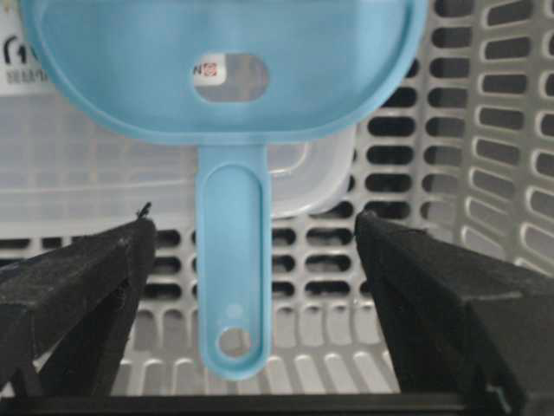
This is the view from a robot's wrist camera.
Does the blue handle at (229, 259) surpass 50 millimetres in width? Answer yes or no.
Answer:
no
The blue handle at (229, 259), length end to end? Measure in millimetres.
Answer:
81
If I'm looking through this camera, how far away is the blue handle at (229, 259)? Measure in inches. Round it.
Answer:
8
